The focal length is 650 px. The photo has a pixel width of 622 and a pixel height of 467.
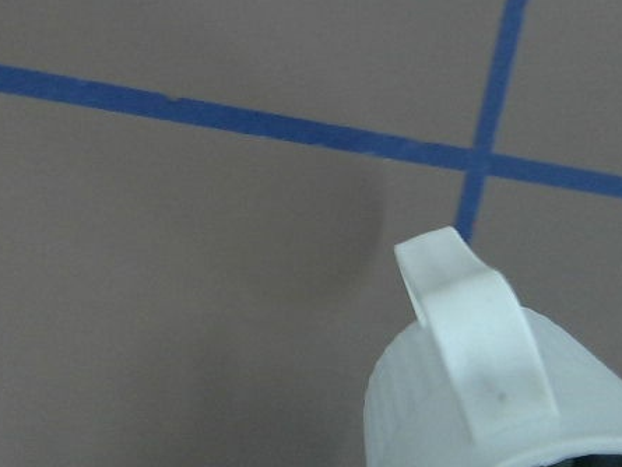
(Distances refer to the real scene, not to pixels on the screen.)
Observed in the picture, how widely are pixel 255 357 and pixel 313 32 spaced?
0.13 m

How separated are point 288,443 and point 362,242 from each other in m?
0.09

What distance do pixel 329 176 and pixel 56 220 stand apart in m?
0.10

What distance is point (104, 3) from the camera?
23.5cm

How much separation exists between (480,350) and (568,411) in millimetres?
24

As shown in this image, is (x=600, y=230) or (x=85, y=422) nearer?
(x=85, y=422)

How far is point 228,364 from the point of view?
0.891ft

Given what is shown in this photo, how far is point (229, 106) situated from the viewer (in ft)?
0.82

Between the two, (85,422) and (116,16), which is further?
(85,422)

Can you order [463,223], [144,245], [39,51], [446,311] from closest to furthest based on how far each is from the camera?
[446,311] < [39,51] < [144,245] < [463,223]

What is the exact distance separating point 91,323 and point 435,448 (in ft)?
0.53

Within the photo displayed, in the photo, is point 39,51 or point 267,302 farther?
point 267,302

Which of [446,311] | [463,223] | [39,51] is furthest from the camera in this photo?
[463,223]

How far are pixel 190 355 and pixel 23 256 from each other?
0.07m

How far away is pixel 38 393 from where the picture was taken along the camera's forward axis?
0.26 m

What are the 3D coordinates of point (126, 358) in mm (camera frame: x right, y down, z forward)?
(-73, 49, 264)

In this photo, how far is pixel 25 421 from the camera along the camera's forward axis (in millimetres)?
262

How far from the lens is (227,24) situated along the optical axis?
0.24m

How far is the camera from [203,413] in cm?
27.4

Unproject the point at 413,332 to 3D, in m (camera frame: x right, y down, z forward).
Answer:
(0.029, 0.028, 0.182)

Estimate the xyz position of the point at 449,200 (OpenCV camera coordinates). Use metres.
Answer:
(0.059, -0.014, 0.274)

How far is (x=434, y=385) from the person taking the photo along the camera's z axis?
5.98 inches

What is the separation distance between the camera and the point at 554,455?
129 millimetres
